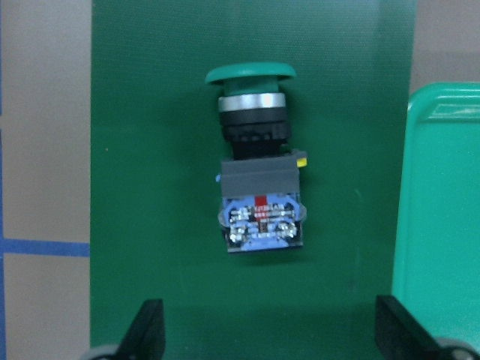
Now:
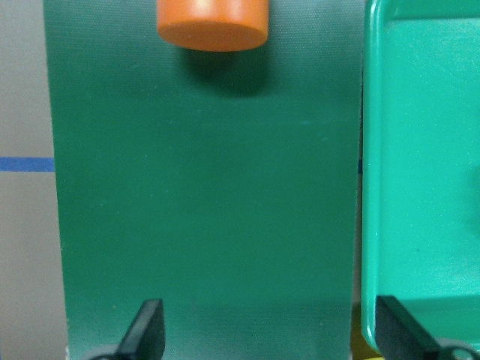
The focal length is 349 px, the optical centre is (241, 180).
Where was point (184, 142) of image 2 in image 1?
[222, 261]
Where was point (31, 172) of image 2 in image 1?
[57, 255]
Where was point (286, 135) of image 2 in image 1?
[323, 258]
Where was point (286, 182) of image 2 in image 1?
[321, 303]
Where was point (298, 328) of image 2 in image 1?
out of view
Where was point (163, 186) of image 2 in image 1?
[198, 302]
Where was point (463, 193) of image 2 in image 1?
out of view
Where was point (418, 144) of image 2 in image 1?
[440, 241]
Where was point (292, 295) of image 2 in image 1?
out of view
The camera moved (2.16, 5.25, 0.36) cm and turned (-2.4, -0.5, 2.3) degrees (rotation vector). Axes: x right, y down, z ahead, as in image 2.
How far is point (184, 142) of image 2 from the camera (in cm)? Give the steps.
In image 1: (222, 261)
Lens distortion: small
With the camera's turn undone = (222, 261) rotated by (2.4, 0.5, -2.3) degrees = (228, 246)
Disparity in y = 246 - 142 = 104 px
Pixels from centre = 246 - 180 = 66 px
Depth = (focal length · move down - pixels from centre · move ahead) / disparity = (349 · 5.25 - 66 · 0.36) / 104 = (1832.25 - 23.76) / 104 = 1808.49 / 104 = 17.4 cm
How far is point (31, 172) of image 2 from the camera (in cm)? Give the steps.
In image 1: (57, 255)
Lens distortion: small
With the camera's turn undone = (57, 255) rotated by (2.4, 0.5, -2.3) degrees = (65, 247)
Disparity in y = 247 - 172 = 75 px
Pixels from centre = 247 - 180 = 67 px
Depth = (focal length · move down - pixels from centre · move ahead) / disparity = (349 · 5.25 - 67 · 0.36) / 75 = (1832.25 - 24.12) / 75 = 1808.13 / 75 = 24.1 cm
